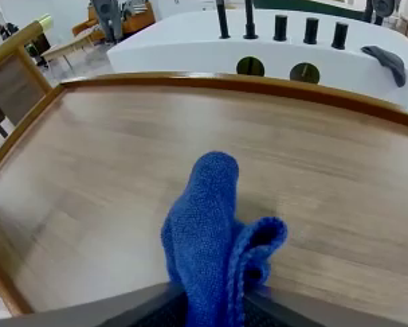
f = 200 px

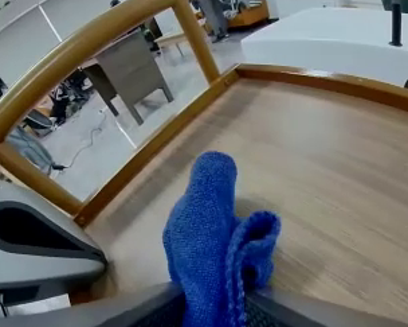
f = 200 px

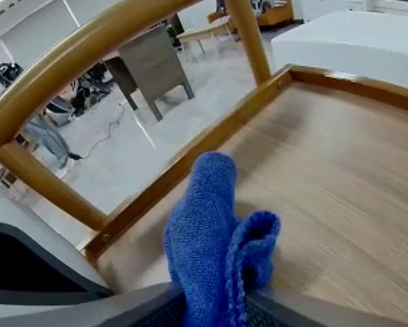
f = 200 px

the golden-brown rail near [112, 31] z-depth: 12.5 cm
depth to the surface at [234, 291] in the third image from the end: 8.3 cm
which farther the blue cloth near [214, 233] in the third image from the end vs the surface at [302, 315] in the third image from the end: the blue cloth near [214, 233] in the third image from the end
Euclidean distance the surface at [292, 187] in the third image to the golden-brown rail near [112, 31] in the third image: 16.5 cm
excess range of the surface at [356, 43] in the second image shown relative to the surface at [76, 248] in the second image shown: 35.5 cm
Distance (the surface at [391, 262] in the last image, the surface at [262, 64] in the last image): 20.8 cm
